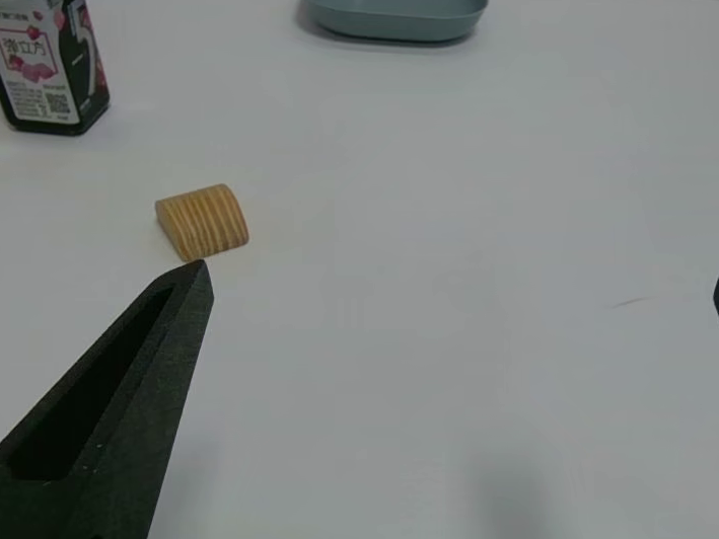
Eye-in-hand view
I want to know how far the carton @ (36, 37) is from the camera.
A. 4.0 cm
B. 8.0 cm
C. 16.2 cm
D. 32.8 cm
D.
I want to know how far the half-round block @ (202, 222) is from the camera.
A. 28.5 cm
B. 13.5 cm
A.
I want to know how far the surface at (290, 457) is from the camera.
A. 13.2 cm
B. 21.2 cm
B.
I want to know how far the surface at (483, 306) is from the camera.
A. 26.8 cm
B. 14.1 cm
A.
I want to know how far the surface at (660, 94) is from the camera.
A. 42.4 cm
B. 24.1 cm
A.
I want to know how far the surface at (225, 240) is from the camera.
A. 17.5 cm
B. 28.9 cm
B.
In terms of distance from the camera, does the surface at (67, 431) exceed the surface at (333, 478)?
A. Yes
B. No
B.
